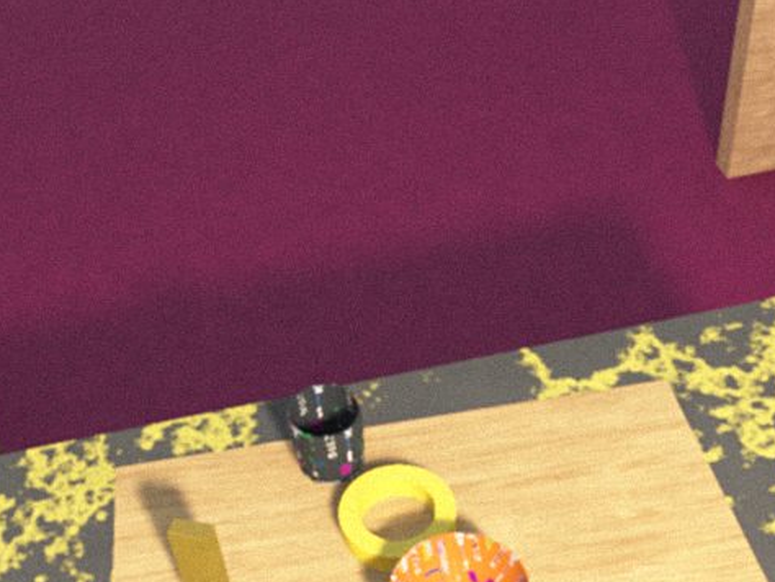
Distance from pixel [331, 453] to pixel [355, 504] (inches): 2.2
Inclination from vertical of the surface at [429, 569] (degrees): 28
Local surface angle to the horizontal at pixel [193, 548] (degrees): 90
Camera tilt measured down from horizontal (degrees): 40
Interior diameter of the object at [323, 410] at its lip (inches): 2.8
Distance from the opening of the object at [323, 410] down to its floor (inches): 2.8
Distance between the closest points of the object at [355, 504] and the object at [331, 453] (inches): 0.8
